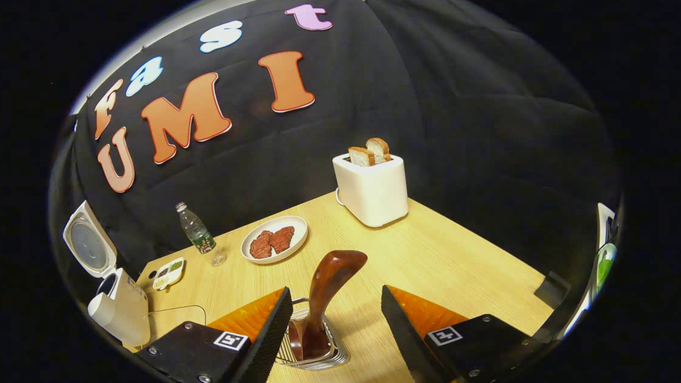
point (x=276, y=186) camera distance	713 millimetres
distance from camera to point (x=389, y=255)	343 millimetres
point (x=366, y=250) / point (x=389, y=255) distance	52 millimetres
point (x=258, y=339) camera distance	60 millimetres
